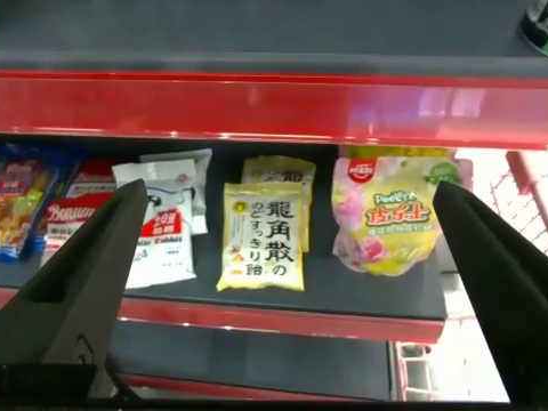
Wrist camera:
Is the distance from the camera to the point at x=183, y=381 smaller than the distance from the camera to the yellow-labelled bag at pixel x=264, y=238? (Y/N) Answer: N
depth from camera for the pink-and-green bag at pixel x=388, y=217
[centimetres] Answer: 50 centimetres
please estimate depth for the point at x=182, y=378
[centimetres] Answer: 88 centimetres
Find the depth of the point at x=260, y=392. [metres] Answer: 0.87 metres
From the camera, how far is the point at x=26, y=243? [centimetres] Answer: 61 centimetres
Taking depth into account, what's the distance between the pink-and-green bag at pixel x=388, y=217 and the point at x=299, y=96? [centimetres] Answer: 33 centimetres
